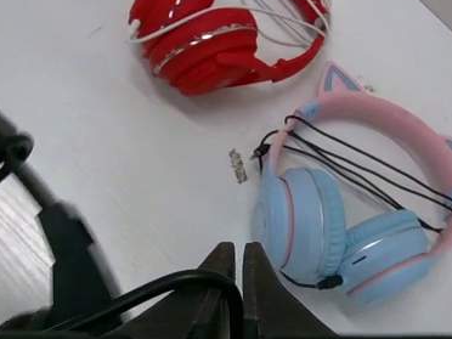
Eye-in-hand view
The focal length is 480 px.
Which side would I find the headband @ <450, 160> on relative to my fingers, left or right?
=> The answer is right.
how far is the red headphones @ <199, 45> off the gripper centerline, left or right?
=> Probably 3.9 centimeters to the left.
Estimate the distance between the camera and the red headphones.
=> I'd estimate 36.1 centimeters.
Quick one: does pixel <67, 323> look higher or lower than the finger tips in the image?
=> In the image, pixel <67, 323> appears lower than the finger tips.
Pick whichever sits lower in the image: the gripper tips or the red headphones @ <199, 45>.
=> In the image, the gripper tips appear lower than the red headphones @ <199, 45>.
